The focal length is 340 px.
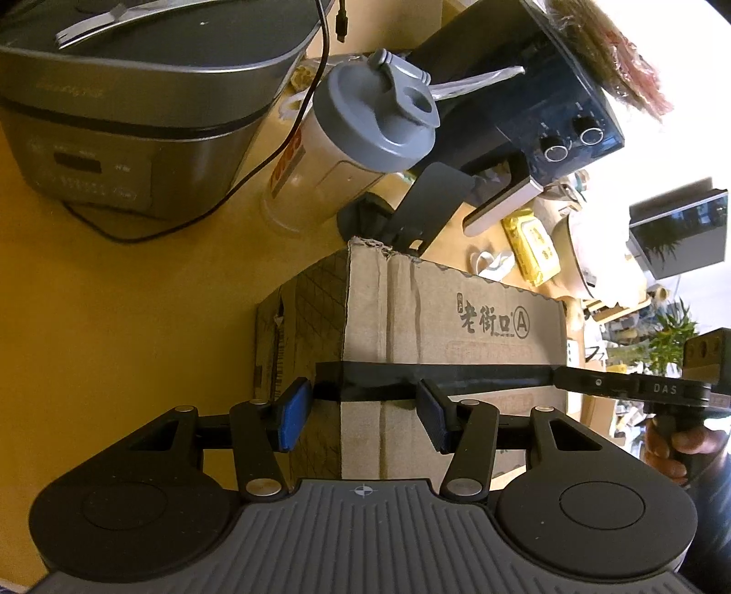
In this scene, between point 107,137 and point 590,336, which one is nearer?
point 107,137

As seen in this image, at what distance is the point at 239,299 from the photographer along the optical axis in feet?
0.968

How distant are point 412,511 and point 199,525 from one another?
3.9cm

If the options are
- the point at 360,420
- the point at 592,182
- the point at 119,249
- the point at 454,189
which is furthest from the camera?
the point at 592,182

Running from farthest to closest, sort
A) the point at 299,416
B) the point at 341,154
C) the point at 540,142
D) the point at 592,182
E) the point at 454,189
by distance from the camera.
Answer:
1. the point at 592,182
2. the point at 540,142
3. the point at 454,189
4. the point at 341,154
5. the point at 299,416

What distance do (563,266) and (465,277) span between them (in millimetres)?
537

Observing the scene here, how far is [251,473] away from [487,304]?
16.6 cm

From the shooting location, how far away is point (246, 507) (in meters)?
0.054

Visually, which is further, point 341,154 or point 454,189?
point 454,189

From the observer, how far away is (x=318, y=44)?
33.4 cm

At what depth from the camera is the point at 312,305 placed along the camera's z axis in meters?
0.168

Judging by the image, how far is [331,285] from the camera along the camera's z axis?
0.153m

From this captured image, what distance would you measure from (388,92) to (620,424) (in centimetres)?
230.0

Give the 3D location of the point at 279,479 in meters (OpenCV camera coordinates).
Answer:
(-0.017, 0.036, 0.063)

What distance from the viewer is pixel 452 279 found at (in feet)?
0.581

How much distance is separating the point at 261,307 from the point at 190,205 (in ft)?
0.347

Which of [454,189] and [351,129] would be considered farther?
[454,189]

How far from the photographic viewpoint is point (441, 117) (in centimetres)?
36.6

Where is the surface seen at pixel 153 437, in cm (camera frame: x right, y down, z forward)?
(-5.6, 3.5, 7.5)

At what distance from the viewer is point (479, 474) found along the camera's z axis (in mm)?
63

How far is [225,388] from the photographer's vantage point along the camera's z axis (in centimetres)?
27.2

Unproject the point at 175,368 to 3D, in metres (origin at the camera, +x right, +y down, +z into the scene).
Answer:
(-0.156, 0.050, 0.252)

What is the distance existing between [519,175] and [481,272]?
163 mm
